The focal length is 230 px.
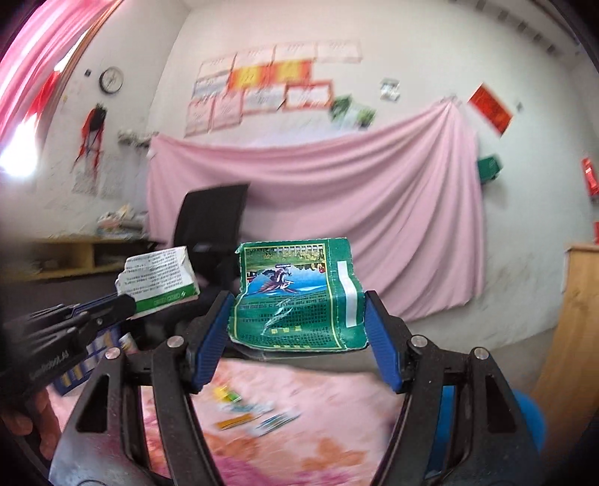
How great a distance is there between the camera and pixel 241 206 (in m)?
0.989

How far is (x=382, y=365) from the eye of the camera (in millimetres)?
75

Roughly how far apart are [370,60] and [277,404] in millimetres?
1682

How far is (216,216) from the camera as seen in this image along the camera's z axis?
1.038 m

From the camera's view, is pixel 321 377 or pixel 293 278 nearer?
pixel 293 278

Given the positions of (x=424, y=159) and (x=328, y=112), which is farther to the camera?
(x=328, y=112)

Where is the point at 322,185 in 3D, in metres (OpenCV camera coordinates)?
(0.129, -0.253, 1.078)

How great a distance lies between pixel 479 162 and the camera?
0.897 m

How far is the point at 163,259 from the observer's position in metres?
0.173

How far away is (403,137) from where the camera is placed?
1.019m

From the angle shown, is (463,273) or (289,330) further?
(463,273)

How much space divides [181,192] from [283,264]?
1.267 metres

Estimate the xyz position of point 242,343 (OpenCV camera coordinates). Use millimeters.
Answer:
(-25, 51, 101)

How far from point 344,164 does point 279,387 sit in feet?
3.248

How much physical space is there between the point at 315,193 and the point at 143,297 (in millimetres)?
1000

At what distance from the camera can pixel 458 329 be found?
99.5cm

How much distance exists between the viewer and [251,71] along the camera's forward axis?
3.975ft
